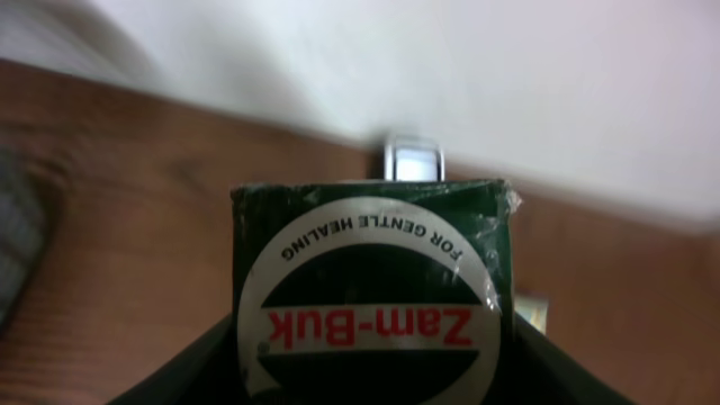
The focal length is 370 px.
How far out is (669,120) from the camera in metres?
0.480

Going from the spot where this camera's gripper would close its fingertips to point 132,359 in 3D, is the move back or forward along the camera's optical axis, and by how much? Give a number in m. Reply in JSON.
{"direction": "forward", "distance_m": 0.262}

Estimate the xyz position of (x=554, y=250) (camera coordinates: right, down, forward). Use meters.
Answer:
(0.335, 0.082, 0.639)

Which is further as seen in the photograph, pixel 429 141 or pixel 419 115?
pixel 429 141

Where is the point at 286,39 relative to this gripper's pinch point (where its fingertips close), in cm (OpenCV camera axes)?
(-7.9, -20.4, 28.3)

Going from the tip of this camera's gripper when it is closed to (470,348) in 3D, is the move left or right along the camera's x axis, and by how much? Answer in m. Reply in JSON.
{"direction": "right", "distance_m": 0.023}

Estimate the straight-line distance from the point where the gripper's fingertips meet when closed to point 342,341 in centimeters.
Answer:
2.1

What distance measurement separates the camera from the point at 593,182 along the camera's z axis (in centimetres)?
65.9

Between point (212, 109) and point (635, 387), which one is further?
point (635, 387)

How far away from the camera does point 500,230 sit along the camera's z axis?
0.258 ft

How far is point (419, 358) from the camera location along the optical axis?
75mm

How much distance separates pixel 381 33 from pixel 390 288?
346 millimetres

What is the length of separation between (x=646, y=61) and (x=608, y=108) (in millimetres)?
83

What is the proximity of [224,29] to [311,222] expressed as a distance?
0.368 m

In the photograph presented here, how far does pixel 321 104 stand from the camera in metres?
0.476

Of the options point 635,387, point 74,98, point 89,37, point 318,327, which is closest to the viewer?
point 318,327

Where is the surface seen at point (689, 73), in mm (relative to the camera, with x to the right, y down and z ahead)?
(362, -144, 401)

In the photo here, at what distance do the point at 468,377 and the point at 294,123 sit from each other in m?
0.486

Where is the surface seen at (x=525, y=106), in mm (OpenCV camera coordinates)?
(208, -124, 465)

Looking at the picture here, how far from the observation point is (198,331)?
15.27 inches

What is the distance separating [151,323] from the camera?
1.229 ft

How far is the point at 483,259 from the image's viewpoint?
0.254 ft

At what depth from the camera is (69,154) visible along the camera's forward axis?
0.407 meters

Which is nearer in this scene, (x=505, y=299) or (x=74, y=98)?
(x=505, y=299)

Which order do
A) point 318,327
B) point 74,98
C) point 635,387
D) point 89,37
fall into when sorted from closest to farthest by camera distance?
point 318,327, point 89,37, point 74,98, point 635,387

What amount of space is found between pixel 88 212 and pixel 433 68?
1.347 feet

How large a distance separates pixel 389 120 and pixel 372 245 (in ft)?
1.463
